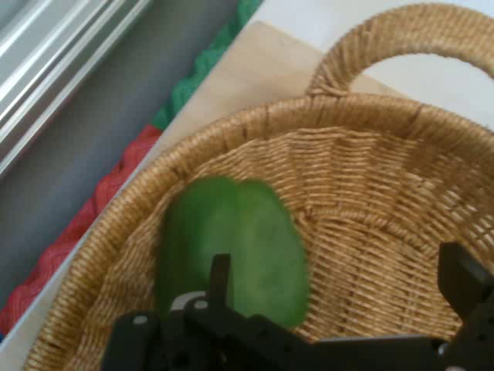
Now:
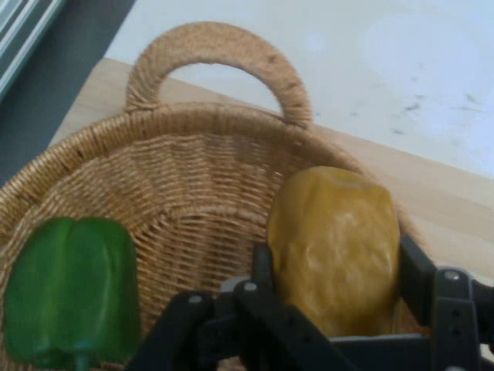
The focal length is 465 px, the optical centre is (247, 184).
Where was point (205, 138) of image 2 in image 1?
[380, 138]
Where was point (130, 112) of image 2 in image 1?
[314, 96]
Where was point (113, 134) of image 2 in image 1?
[286, 116]
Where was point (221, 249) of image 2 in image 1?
[364, 264]
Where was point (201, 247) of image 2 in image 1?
[341, 257]
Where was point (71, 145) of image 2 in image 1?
[240, 122]
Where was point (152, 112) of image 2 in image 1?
[338, 100]
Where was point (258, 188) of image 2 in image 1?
[418, 203]
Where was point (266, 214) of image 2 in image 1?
[424, 235]
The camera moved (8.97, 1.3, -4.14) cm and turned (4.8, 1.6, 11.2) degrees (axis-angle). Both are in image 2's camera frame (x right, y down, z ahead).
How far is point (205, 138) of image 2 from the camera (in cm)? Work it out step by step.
Same point in image 1: (380, 138)
Lens distortion: small
With the camera's turn undone = (380, 138) rotated by (-4.8, -1.6, -11.2) degrees = (358, 154)
Parallax in x = 358 - 205 = 153 px
Pixels from centre = 358 - 247 = 111 px
Depth = (focal length * move right - pixels from centre * move ahead) / parallax = (465 * 8.97 - 111 * (-4.14)) / 153 = (4171.05 - (-459.54)) / 153 = 4630.59 / 153 = 30.3 cm
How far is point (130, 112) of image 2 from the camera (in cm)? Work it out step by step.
Same point in image 1: (314, 96)
Lens distortion: small
With the camera's turn undone = (314, 96) rotated by (-4.8, -1.6, -11.2) degrees = (286, 126)
Parallax in x = 286 - 130 = 156 px
Pixels from centre = 286 - 247 = 39 px
Depth = (focal length * move right - pixels from centre * move ahead) / parallax = (465 * 8.97 - 39 * (-4.14)) / 156 = (4171.05 - (-161.46)) / 156 = 4332.51 / 156 = 27.8 cm
